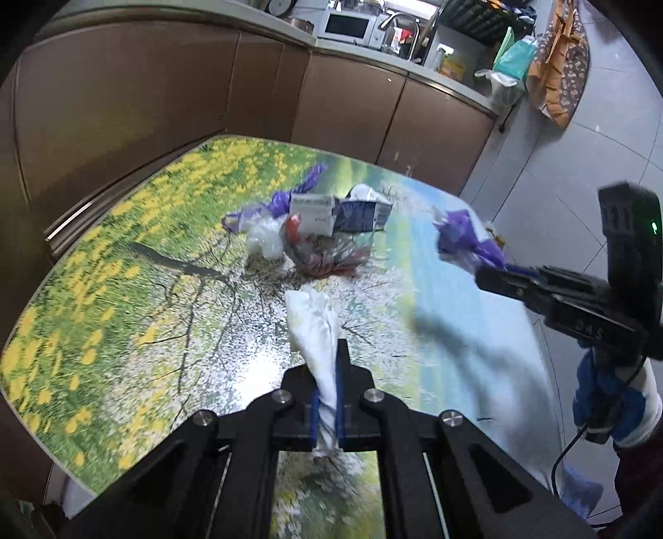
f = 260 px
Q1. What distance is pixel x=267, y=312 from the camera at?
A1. Approximately 19.6 cm

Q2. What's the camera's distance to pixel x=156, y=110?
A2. Approximately 32.8 cm

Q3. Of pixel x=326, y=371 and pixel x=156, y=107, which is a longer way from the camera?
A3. Pixel x=156, y=107

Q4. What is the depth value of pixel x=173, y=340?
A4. Approximately 15.8 cm

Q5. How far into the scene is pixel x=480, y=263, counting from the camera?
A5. Approximately 16.4 cm

